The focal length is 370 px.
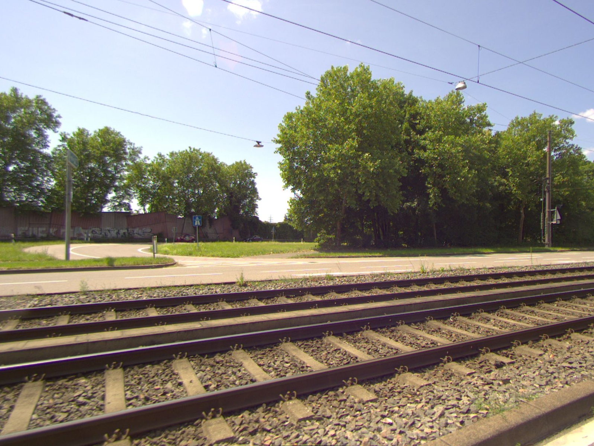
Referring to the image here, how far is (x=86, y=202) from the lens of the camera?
185 feet

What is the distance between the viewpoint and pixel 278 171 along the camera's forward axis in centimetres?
3633

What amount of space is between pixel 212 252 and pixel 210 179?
47.0m

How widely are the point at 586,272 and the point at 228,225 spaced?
69405mm

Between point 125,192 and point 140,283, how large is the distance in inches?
2234

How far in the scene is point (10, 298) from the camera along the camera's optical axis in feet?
23.3

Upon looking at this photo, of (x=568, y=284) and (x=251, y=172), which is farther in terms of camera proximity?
(x=251, y=172)

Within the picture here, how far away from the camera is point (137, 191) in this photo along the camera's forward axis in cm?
6319

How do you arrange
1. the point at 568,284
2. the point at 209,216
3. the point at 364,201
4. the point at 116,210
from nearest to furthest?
the point at 568,284 → the point at 364,201 → the point at 116,210 → the point at 209,216

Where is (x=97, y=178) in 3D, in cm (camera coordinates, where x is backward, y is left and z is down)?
(-6012, 3201, -685)

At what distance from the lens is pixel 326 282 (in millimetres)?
9564

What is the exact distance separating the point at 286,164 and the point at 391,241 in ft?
44.3

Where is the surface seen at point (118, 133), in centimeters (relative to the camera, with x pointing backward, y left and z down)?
(-5610, 2678, -1286)

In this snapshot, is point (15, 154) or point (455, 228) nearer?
point (455, 228)

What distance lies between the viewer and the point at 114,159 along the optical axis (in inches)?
2327

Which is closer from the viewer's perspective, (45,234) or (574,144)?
(574,144)

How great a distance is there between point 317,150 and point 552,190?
25.7 meters

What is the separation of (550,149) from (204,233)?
188 feet

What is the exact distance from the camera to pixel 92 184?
5411 cm

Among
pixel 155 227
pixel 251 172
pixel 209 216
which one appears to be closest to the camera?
pixel 155 227

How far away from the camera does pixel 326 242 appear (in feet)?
110

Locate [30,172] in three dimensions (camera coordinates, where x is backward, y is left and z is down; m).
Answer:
(-48.18, 34.01, -6.18)

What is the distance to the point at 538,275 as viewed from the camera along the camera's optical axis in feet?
34.1
